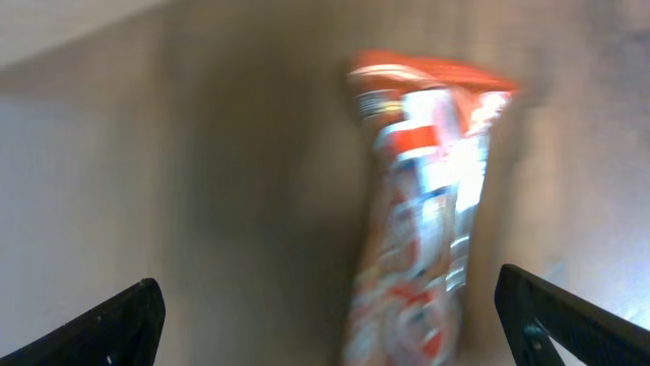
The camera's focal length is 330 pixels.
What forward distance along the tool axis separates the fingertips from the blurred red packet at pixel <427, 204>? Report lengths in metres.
0.043 metres

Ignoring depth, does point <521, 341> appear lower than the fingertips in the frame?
yes

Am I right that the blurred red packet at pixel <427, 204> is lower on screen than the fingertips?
no

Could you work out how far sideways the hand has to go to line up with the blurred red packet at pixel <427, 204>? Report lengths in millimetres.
41 millimetres right

